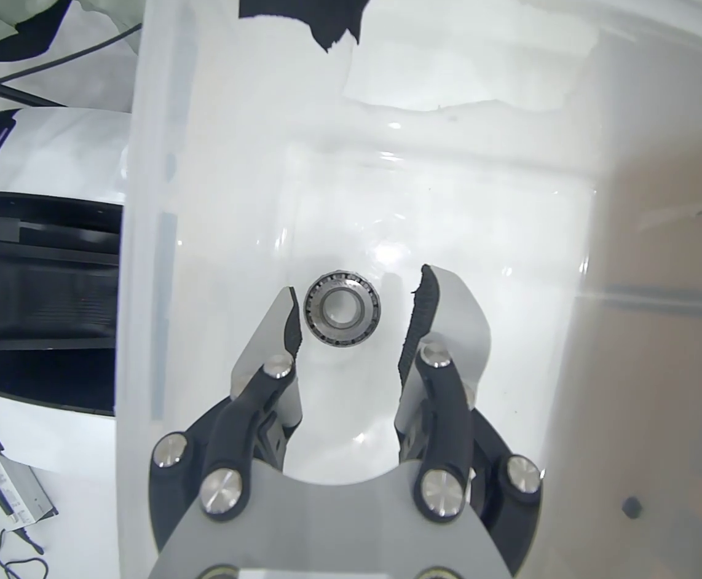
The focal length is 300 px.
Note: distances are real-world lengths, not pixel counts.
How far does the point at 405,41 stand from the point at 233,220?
0.436 feet

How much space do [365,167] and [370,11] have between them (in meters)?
0.084

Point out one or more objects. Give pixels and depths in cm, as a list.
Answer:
- small steel bearing (343, 310): 14.5 cm

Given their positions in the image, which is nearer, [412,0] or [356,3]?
[356,3]

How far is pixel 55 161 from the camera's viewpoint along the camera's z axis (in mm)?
368

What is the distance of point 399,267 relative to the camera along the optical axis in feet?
0.521

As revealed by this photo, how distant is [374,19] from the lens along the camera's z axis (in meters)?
0.149

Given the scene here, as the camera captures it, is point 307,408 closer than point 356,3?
No

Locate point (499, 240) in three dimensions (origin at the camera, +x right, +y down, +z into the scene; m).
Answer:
(0.080, -0.027, 0.157)

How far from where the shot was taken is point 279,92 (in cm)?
15.2

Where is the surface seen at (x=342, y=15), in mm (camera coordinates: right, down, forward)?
(-2, -73, 74)

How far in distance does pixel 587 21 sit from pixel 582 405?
211 millimetres

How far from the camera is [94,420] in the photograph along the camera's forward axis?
0.403m

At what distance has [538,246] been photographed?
0.157 m

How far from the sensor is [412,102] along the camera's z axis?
15.2 centimetres

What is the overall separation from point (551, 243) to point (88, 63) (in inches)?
42.24

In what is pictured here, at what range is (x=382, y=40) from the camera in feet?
0.491

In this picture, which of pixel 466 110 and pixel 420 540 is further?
pixel 466 110
